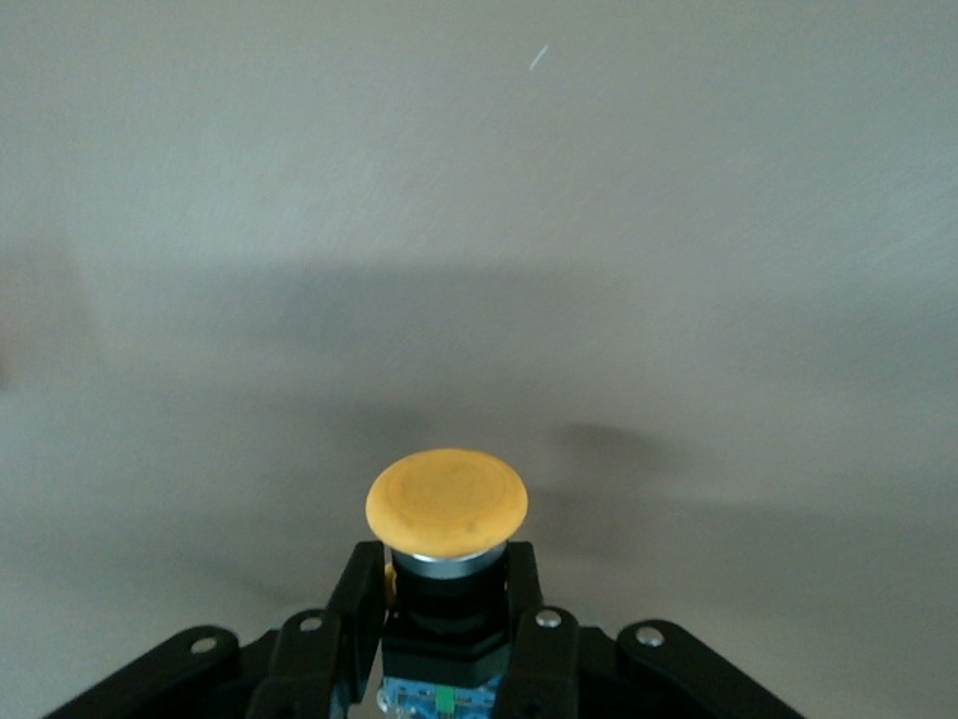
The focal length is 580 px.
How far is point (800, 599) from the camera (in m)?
0.198
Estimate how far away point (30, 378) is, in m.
0.263
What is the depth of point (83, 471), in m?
0.266
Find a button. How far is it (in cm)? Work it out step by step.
Position in the image: (448, 510)
Edges: (365, 504), (527, 504)
Span in pixels = 527 - 365 = 162 px
Real span ≈ 4.0 cm
Distance from the camera = focal length · real span / span in pixels = 580 · 4.0 / 162 = 14.3 cm
